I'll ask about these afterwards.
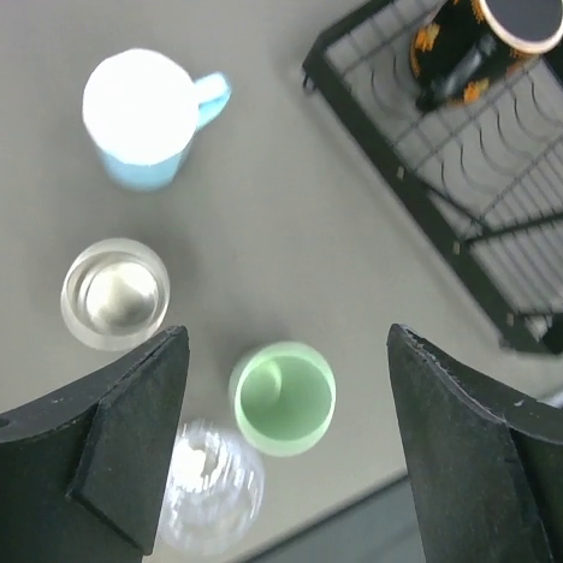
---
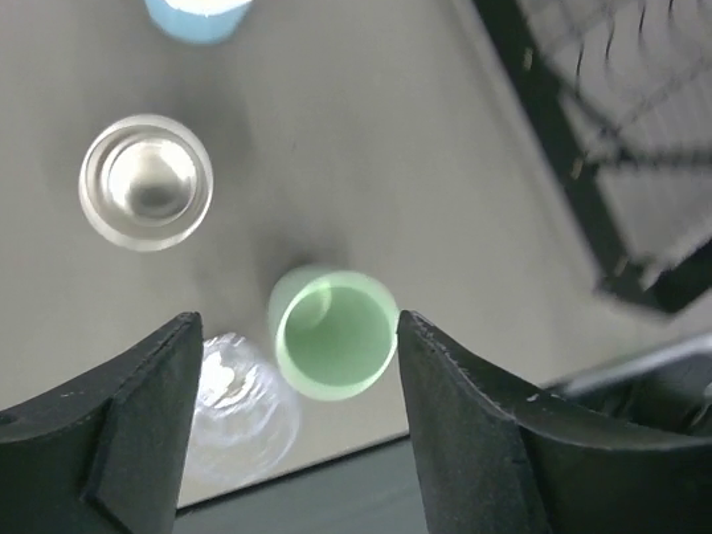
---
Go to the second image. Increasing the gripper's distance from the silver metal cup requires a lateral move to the right.
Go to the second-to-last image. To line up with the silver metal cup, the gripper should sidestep left.
